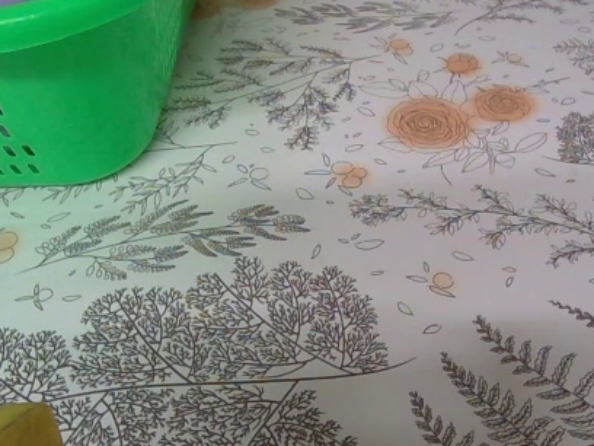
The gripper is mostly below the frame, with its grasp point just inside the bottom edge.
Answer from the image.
The green basket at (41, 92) is how far from the camera?
about 19.6 centimetres
vertical offset of the green basket from the tool axis in the tool frame?
up: 2.6 centimetres
Is the green basket located at the right of the gripper, in this picture? Reply YES or NO.
NO
